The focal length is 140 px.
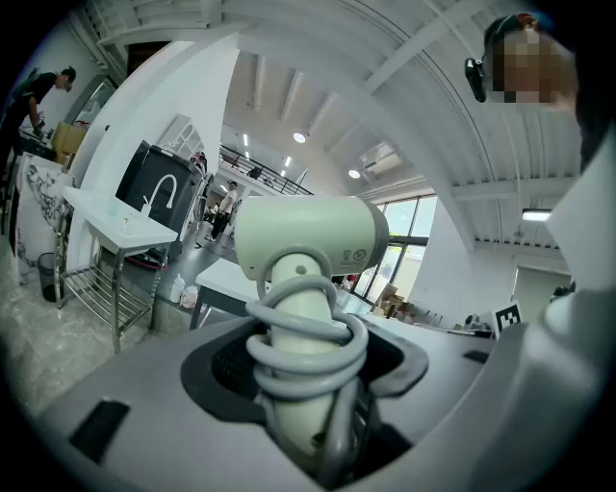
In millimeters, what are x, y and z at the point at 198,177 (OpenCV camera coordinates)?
(-1047, -655, 1146)

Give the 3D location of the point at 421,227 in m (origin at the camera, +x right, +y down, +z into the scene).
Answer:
(3.692, -0.552, 3.945)

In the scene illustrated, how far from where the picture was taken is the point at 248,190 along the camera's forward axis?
5.727 meters

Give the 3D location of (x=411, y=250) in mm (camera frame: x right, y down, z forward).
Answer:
(3365, 193, 4055)

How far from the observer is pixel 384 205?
19.531ft

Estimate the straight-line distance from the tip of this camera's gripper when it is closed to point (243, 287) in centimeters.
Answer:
60.9

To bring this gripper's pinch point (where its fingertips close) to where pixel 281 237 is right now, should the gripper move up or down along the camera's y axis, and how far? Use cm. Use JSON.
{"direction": "up", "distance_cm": 5.8}

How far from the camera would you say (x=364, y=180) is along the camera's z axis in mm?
6636

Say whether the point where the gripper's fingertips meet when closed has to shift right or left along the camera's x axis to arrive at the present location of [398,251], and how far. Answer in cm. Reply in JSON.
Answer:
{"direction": "right", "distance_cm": 317.1}

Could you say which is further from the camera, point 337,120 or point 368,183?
point 368,183

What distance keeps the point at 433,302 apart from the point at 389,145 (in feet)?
15.468

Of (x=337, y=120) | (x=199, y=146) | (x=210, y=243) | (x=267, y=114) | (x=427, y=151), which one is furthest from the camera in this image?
(x=267, y=114)

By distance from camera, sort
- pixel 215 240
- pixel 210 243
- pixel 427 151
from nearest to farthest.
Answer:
pixel 427 151 → pixel 210 243 → pixel 215 240

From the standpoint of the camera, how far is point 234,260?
268.2cm

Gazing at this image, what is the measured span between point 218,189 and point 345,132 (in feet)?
20.429

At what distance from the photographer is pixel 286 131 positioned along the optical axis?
5762 mm

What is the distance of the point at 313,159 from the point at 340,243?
771.3 centimetres

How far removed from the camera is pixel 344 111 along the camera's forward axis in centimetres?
399.9

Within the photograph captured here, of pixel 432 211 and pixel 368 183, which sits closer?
pixel 432 211

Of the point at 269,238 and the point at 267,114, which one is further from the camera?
the point at 267,114

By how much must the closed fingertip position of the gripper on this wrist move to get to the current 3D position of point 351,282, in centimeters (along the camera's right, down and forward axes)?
(186.7, 155.2, 563.0)

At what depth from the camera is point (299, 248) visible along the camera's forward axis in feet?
0.326

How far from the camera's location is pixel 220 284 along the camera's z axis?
20.30 inches

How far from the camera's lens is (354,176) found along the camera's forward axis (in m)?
5.577

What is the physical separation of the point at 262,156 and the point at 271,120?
226.5cm

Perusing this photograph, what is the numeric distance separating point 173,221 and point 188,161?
542 mm

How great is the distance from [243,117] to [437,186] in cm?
768.1
